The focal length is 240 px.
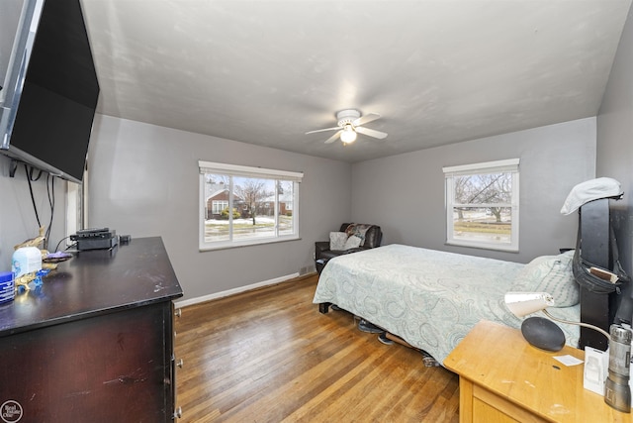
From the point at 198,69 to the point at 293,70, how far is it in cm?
70

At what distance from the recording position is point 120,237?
2.10m

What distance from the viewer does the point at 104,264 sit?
4.28 ft

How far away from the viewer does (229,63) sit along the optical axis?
1.70 m

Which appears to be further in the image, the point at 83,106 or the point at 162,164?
the point at 162,164

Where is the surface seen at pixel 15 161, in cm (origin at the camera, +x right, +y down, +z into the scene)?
(-152, -25, 121)

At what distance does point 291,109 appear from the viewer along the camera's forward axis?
2453 mm

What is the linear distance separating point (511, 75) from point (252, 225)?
3.55m

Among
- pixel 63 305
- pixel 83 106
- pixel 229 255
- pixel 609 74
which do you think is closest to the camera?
pixel 63 305

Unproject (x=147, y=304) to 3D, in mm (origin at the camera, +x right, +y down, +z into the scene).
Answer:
(-556, 306, 787)

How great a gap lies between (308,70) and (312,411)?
7.76 feet

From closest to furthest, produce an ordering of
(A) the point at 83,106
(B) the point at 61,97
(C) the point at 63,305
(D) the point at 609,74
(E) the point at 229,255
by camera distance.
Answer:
(C) the point at 63,305 → (B) the point at 61,97 → (A) the point at 83,106 → (D) the point at 609,74 → (E) the point at 229,255

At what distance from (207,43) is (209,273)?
112 inches

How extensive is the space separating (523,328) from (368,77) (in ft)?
6.01

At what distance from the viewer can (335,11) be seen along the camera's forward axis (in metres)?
1.24

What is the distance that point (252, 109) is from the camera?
8.06 ft

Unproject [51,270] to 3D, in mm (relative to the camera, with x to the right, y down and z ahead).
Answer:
(-1248, 280, 1126)

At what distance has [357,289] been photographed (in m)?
2.52

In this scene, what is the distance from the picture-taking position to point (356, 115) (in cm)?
242

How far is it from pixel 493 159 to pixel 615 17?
2.23 m

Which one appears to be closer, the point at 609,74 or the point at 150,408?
the point at 150,408

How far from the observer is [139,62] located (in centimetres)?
169

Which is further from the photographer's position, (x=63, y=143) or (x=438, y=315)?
(x=438, y=315)
